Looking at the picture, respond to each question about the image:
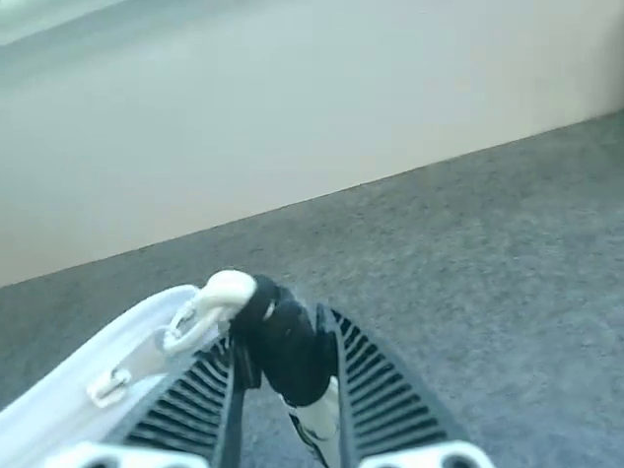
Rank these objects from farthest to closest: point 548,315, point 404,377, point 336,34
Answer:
point 336,34 → point 548,315 → point 404,377

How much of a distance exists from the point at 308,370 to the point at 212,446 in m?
0.038

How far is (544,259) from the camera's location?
0.383 meters

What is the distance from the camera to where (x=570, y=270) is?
14.33 inches

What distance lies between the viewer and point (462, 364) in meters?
0.323

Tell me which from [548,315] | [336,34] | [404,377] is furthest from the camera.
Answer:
[336,34]

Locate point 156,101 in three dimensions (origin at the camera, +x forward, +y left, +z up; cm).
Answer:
(53.2, 18.3, 15.6)

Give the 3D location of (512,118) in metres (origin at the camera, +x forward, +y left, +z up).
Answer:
(0.572, -0.260, 0.150)

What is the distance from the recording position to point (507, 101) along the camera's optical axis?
0.561 m

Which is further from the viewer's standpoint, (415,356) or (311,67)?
(311,67)

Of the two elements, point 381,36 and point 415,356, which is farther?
point 381,36

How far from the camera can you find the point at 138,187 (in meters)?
0.575

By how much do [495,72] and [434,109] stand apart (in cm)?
8.3

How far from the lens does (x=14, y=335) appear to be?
52.9 cm

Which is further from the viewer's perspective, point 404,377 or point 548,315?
point 548,315

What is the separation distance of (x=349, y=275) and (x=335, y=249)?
50 millimetres

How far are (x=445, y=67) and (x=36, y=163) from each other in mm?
505

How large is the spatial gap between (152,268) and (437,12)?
1.494 ft

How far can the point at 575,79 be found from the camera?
551mm

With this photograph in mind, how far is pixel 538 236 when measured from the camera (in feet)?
1.340

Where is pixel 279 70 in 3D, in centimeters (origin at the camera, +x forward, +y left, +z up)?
(52.6, 3.8, 19.2)

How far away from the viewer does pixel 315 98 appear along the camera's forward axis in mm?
540

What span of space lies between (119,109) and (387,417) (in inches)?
21.06
